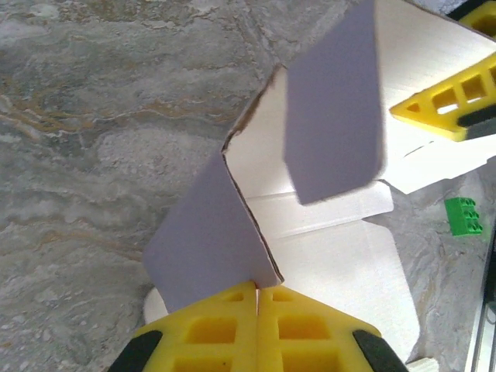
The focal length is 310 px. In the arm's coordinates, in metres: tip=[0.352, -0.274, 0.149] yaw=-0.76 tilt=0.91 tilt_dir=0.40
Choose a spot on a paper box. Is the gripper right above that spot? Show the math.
Paper box: at (304, 145)
Spot straight below the gripper: (166, 301)
Gap right in the picture ≈ 0.002 m
Gap up in the picture ≈ 0.042 m
Picture right, in the arm's axes = (cos(yaw), sin(yaw)) = (cos(-0.76), sin(-0.76)) = (0.725, -0.689)
Picture up, in the arm's axes = (-sin(yaw), cos(yaw)) = (0.689, 0.725)
Move = gap right × picture right + gap up × picture up = 0.002 × (0.725, -0.689) + 0.042 × (0.689, 0.725) = (0.030, 0.029) m
Goal = tip + move = (0.352, -0.274) + (0.030, 0.029) = (0.382, -0.245) m
Distance to move = √(0.030² + 0.029²) = 0.042 m
Lined up (within 0.02 m)? 0.042 ≥ 0.02, so no
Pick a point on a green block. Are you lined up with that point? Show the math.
Green block: at (462, 215)
Spot straight below the gripper: (166, 301)
Gap right in the picture ≈ 0.358 m
Gap up in the picture ≈ 0.103 m
Picture right, in the arm's axes = (cos(yaw), sin(yaw)) = (cos(-0.76), sin(-0.76)) = (0.725, -0.689)
Picture up, in the arm's axes = (-sin(yaw), cos(yaw)) = (0.689, 0.725)
Move = gap right × picture right + gap up × picture up = 0.358 × (0.725, -0.689) + 0.103 × (0.689, 0.725) = (0.331, -0.172) m
Goal = tip + move = (0.352, -0.274) + (0.331, -0.172) = (0.683, -0.446) m
Distance to move = √(0.331² + (-0.172)²) = 0.373 m
Lined up (within 0.02 m)? 0.373 ≥ 0.02, so no
